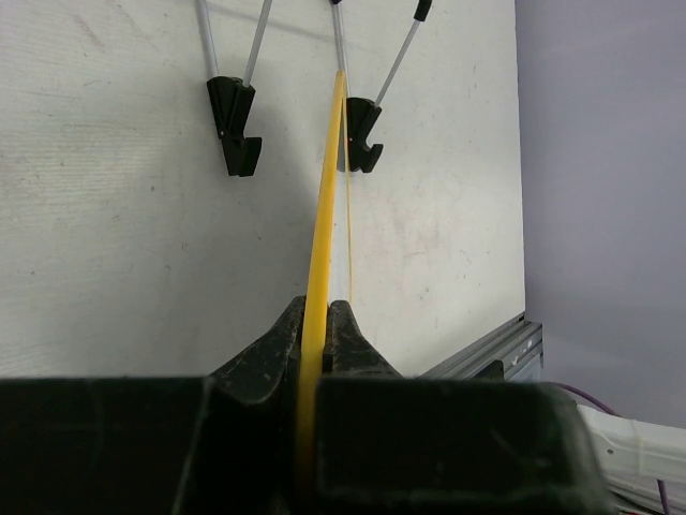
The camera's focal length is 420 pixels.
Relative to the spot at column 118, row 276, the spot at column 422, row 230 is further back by 255 mm.
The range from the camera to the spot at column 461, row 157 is 594 mm.
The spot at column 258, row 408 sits 53 mm from the camera.
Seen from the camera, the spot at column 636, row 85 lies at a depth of 663 mm.
